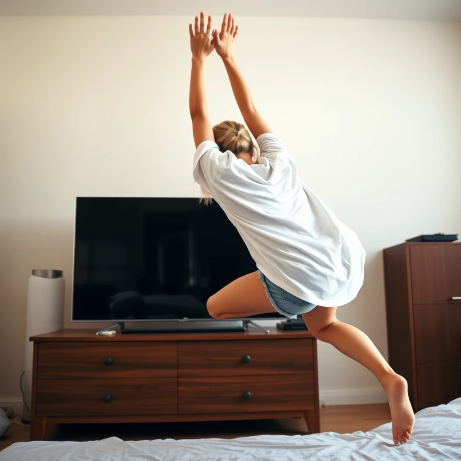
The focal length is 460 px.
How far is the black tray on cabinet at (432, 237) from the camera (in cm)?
309.8
